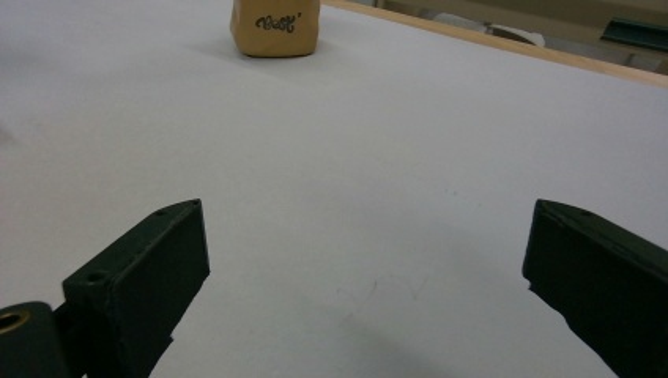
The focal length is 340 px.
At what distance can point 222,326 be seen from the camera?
13.9cm

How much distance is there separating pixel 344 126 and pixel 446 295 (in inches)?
5.30

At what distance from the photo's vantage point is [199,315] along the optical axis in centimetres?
14.1

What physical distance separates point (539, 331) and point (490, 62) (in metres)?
0.269

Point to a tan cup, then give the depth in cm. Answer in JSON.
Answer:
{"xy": [276, 27], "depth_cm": 28.9}

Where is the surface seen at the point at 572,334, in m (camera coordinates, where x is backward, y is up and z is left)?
(-0.143, -0.061, -0.101)

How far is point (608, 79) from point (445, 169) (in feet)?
0.742

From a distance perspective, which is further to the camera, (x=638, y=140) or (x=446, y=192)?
(x=638, y=140)

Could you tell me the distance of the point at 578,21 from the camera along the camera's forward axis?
1.119 meters

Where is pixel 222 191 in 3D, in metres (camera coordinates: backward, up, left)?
(-0.192, -0.001, 0.062)

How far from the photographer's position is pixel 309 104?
260mm

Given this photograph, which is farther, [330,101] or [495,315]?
[330,101]

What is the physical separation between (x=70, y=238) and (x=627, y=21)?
147.6 centimetres

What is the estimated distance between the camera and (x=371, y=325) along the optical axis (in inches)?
5.61

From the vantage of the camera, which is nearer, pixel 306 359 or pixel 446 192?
pixel 306 359

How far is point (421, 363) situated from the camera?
13.3cm

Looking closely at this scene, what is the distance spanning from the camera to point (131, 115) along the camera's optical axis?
24.0 centimetres

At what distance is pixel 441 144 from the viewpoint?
0.765 feet
